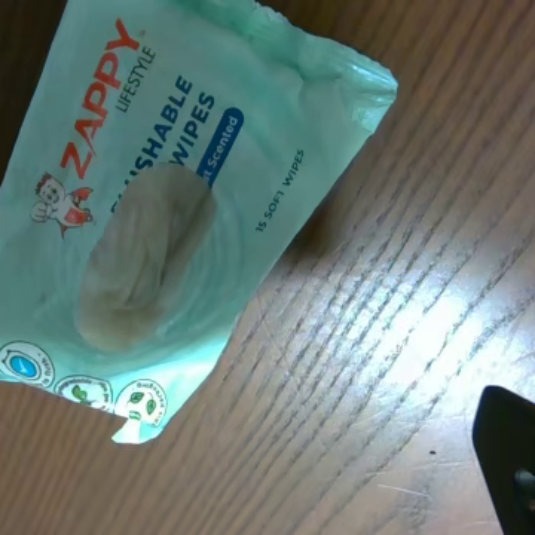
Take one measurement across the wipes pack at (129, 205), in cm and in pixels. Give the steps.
Real span ~ 6.5 cm
Endpoints: (17, 145), (263, 277)
Span in pixels = sqrt((263 - 17)**2 + (277 - 145)**2) = 279 px
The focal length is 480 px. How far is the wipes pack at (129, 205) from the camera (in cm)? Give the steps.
Distance from the camera = focal length * real span / span in pixels = 480 * 6.5 / 279 = 11.2 cm
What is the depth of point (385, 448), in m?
0.16
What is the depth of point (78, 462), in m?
0.16
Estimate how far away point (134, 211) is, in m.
0.11
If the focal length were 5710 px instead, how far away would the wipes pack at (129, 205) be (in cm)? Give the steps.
Distance from the camera = focal length * real span / span in pixels = 5710 * 6.5 / 279 = 133.0 cm
